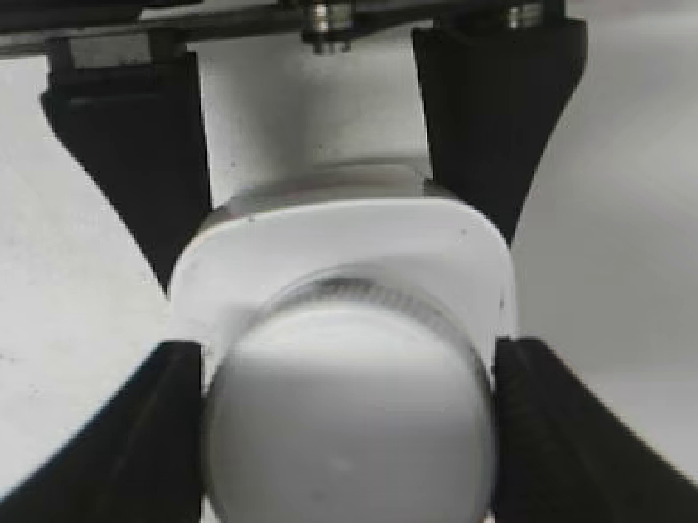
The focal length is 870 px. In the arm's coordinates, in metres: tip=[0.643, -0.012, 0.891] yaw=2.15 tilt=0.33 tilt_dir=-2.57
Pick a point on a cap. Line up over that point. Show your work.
Cap: pixel (348, 456)
Where the gripper would land: (351, 406)
Gap right in the picture ≈ -0.001 m
Gap up in the picture ≈ -0.001 m
Picture right, in the arm's axes = (cos(yaw), sin(yaw)) = (cos(2.15), sin(2.15)) = (-0.547, 0.837)
Picture up, in the arm's axes = (-sin(yaw), cos(yaw)) = (-0.837, -0.547)
Move = gap right · picture right + gap up · picture up = -0.001 · (-0.547, 0.837) + (-0.001) · (-0.837, -0.547) = (0.001, 0.000) m
Target = tip + move = (0.643, -0.012) + (0.001, 0.000) = (0.644, -0.012) m
Length of the move = √(0.001² + 0.000²) = 0.001 m
Already lined up (within 0.02 m)? 0.001 < 0.02, so yes
